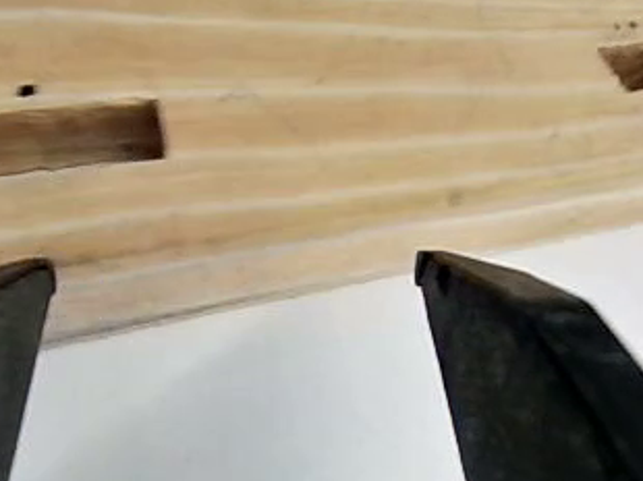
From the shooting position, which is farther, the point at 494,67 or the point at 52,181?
the point at 494,67

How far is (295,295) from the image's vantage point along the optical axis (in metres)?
0.14

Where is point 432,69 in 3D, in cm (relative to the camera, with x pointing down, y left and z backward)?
(-3.8, -2.5, -14.1)

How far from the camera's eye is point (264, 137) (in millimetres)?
122

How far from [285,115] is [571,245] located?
0.08 m

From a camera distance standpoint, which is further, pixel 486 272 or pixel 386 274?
pixel 386 274

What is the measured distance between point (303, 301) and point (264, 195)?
0.03 meters

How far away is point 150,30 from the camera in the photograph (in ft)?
0.41

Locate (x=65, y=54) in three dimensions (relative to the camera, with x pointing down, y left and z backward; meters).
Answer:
(-0.036, 0.050, -0.117)

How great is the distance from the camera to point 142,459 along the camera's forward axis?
0.387 ft

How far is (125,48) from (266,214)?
4.5cm

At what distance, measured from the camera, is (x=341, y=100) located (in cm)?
13.0

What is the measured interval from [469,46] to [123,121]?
0.265 feet

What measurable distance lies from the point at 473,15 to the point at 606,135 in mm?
41

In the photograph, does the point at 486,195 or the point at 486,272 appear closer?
the point at 486,272

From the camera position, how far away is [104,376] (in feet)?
0.40

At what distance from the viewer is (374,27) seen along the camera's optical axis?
14.2cm

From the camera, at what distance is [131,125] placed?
0.405ft

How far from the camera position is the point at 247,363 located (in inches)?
5.18

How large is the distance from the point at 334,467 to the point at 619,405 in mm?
74

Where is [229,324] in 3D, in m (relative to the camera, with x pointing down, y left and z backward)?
(0.018, 0.020, -0.133)
